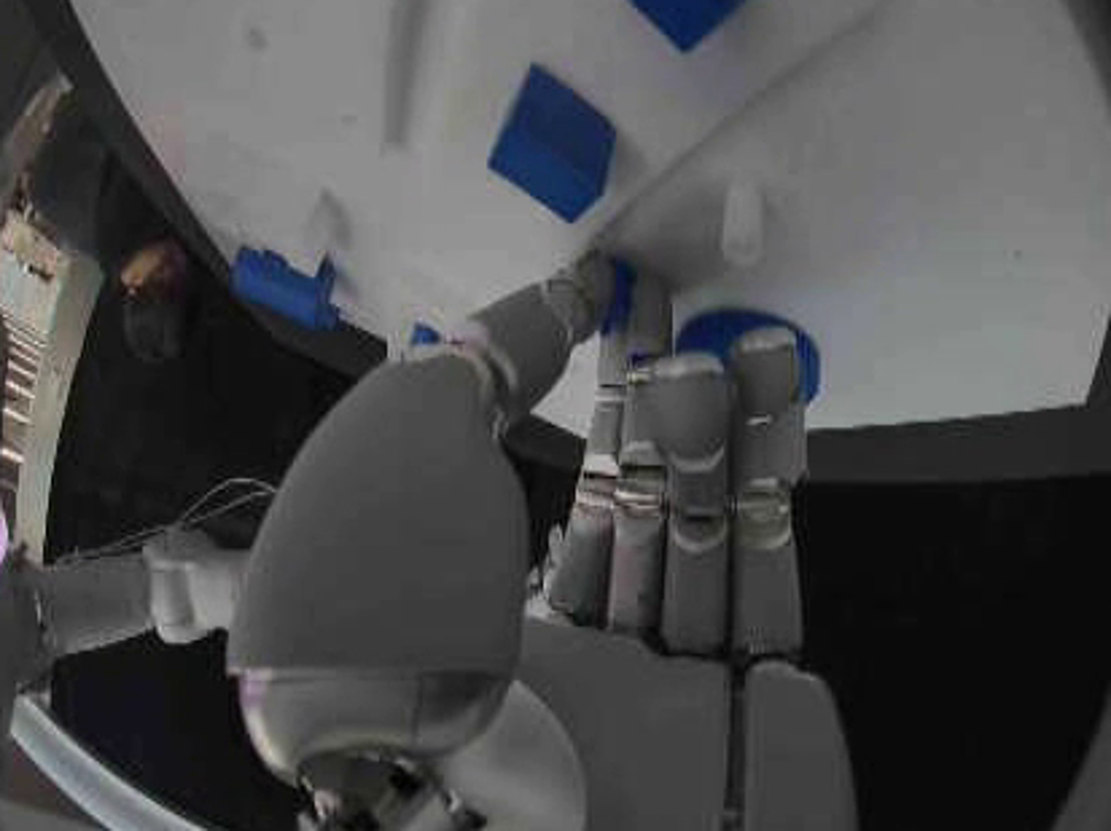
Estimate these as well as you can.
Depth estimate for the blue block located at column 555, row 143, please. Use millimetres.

About 58 mm.

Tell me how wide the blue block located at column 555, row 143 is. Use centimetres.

About 1.9 cm.

